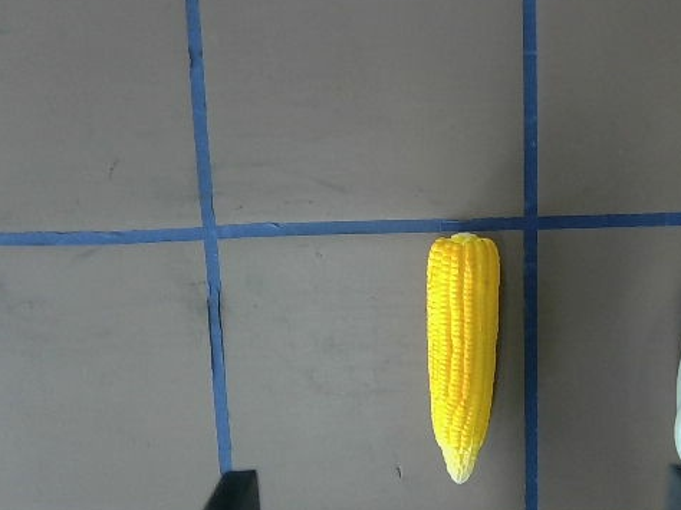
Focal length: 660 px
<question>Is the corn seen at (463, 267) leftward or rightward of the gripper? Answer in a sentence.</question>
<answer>To line up with the corn seen at (463, 267), the gripper must shift right.</answer>
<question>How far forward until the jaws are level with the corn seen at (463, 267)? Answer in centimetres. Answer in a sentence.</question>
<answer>Projected onto the approach axis, the distance from the fingertips to the corn seen at (463, 267) comes to 29.2 cm.</answer>
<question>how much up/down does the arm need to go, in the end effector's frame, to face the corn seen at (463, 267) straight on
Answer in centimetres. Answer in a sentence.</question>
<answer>In the gripper frame, the corn seen at (463, 267)'s up/down displacement from the approach line is 1.1 cm up.</answer>
